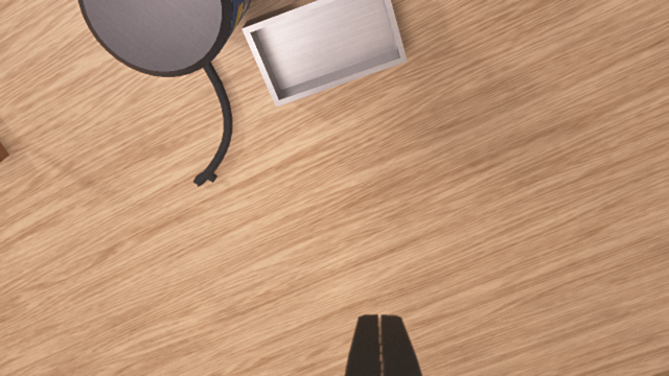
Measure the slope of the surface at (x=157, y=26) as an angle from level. about 0 deg
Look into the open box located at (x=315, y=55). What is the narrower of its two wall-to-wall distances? about 5 cm
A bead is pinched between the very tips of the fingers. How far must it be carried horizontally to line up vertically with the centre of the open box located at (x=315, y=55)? about 2 cm
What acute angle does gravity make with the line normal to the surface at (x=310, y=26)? about 0 deg
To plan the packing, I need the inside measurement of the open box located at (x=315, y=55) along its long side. about 9 cm
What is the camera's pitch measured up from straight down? about 31 deg
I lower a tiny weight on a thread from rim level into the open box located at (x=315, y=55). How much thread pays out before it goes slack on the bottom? about 2 cm
